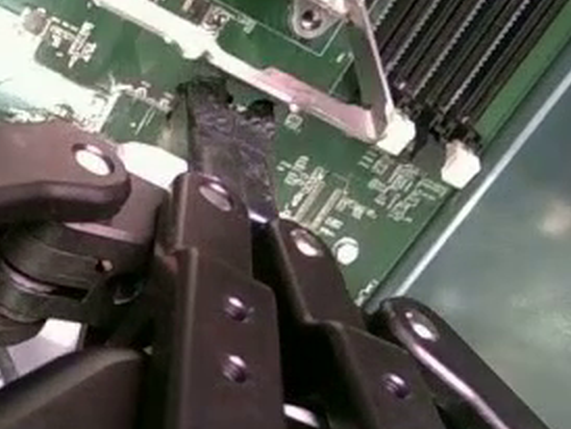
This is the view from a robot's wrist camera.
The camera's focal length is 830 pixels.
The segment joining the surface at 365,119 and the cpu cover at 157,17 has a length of 5.9 centimetres.
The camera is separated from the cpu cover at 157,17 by 20.2 centimetres.
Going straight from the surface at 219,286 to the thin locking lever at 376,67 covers 12.1 centimetres.
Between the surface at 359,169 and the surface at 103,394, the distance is 16.1 centimetres.
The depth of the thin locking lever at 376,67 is 20.6 centimetres.
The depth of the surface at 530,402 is 18.9 centimetres.
